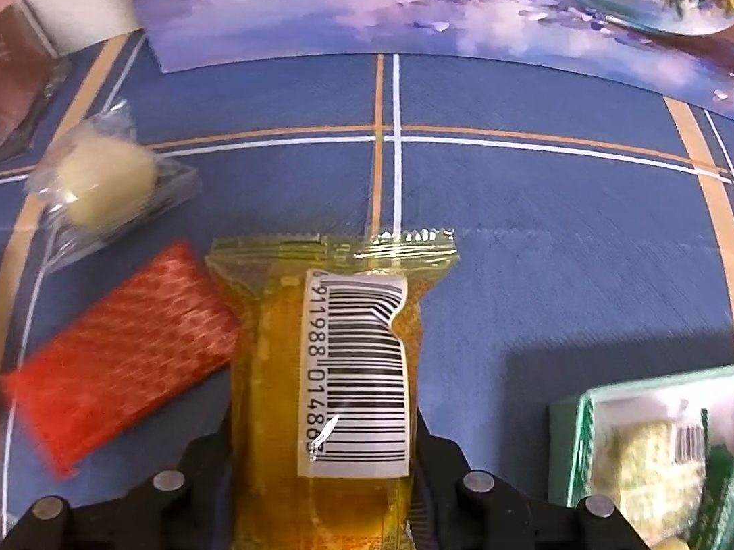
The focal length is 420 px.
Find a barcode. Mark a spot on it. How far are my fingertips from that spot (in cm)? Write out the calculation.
Where the fingertips would meet: pixel (321, 407), depth ≈ 12.9 cm
Barcode: pixel (353, 368), depth ≈ 8.8 cm
Ahead = object depth - fingertip depth = 8.8 - 12.9 = -4.1 cm
Right of the fingertips ≈ 0.7 cm
Down from the fingertips ≈ -2.0 cm
Distance = √(ahead² + right² + down²) = √((-4.1)² + 0.7² + (-2.0)²) = 4.6 cm
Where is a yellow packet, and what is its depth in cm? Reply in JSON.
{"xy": [331, 331], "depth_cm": 9.1}
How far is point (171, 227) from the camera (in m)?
0.202
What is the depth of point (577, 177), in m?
0.177
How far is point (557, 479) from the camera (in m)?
0.123
